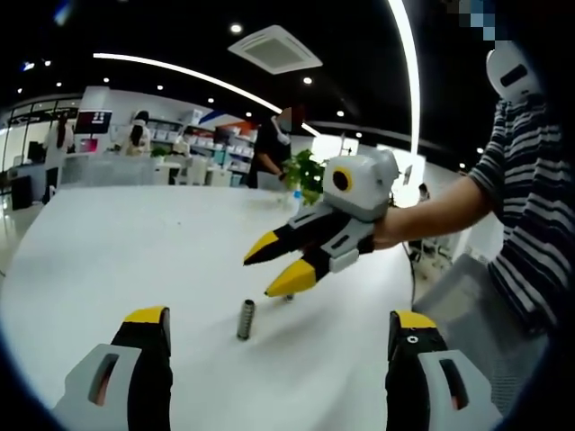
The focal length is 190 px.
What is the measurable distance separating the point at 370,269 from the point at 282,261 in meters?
0.25

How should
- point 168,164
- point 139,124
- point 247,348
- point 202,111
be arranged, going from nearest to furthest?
point 247,348 → point 139,124 → point 168,164 → point 202,111

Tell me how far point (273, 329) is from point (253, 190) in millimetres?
1317

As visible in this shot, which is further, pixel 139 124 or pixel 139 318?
pixel 139 124

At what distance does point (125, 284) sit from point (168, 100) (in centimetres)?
528.2

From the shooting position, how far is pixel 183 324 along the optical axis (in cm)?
17.9

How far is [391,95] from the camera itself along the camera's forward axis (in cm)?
267.0

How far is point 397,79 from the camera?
211.6 centimetres

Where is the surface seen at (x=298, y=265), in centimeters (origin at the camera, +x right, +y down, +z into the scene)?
(1.0, 4.8, 17.8)

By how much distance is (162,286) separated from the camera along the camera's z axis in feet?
0.75

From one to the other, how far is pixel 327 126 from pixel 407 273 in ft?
17.25

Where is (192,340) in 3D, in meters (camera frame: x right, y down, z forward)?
(-0.108, 0.140, 0.162)

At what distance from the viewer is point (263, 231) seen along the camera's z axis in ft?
1.91

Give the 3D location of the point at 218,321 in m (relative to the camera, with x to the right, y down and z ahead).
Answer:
(-0.088, 0.135, 0.205)

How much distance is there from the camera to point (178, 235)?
40.8 centimetres

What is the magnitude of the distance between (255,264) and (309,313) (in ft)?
0.51

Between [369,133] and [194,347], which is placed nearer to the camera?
[194,347]

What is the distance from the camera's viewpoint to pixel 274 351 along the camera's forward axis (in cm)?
18.1

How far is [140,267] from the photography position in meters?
0.25

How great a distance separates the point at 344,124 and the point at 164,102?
4.79m

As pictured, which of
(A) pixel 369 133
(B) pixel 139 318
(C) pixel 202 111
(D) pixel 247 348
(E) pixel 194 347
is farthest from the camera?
(A) pixel 369 133

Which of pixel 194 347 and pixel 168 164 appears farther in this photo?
pixel 168 164

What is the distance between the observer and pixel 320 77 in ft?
9.55
